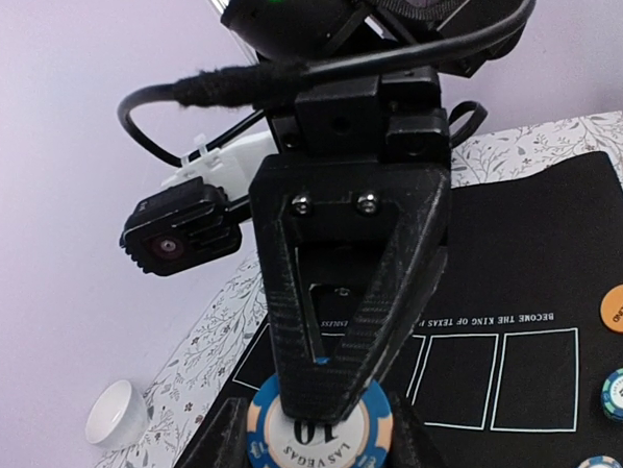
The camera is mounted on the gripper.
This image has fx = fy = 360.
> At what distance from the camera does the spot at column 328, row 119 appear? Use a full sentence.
From the lens, the spot at column 328, row 119 is about 109 millimetres away.
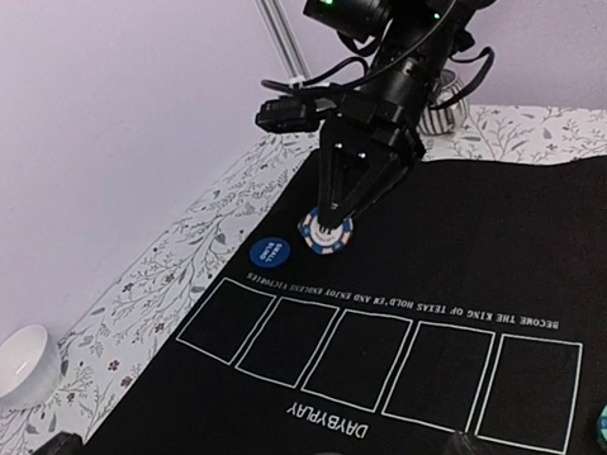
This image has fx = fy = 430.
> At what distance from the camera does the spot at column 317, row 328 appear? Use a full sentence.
From the lens, the spot at column 317, row 328 is about 408 millimetres away.
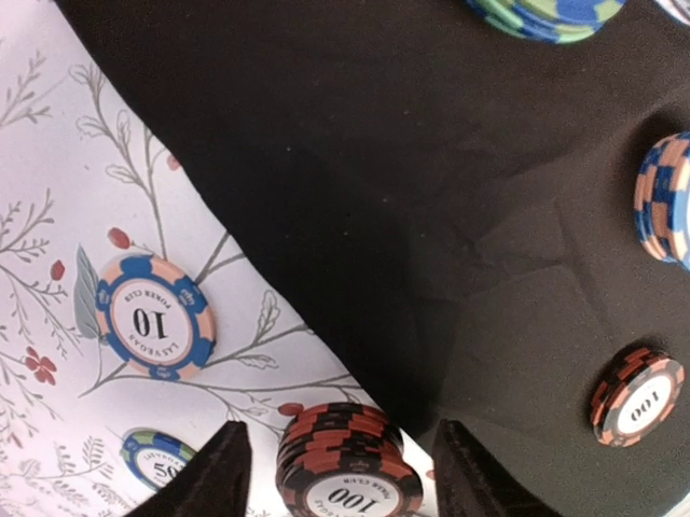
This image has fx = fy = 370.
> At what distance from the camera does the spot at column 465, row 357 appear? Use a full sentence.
From the lens, the spot at column 465, row 357 is about 95 millimetres away.
